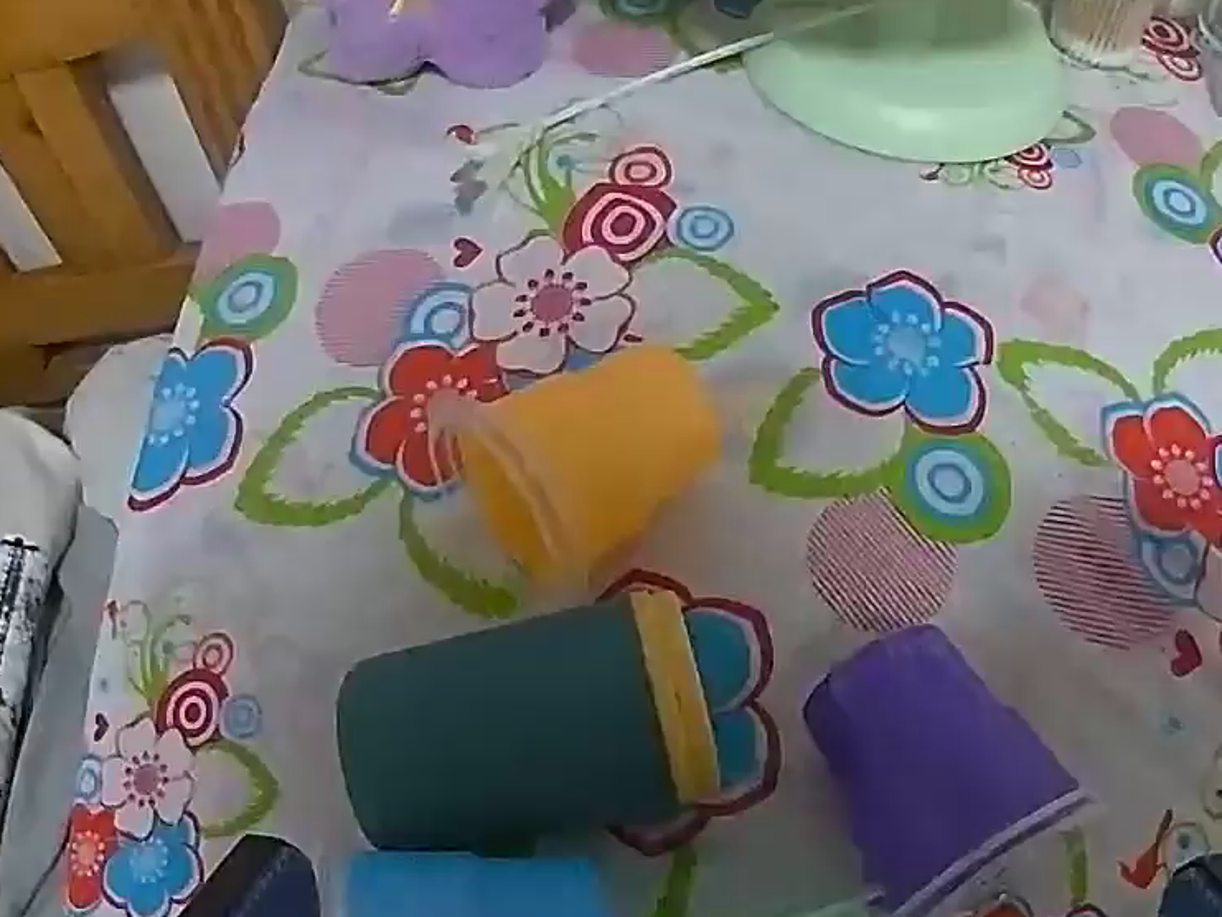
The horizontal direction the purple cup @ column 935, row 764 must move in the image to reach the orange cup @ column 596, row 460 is left.
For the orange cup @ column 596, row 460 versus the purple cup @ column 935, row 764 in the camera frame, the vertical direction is up.
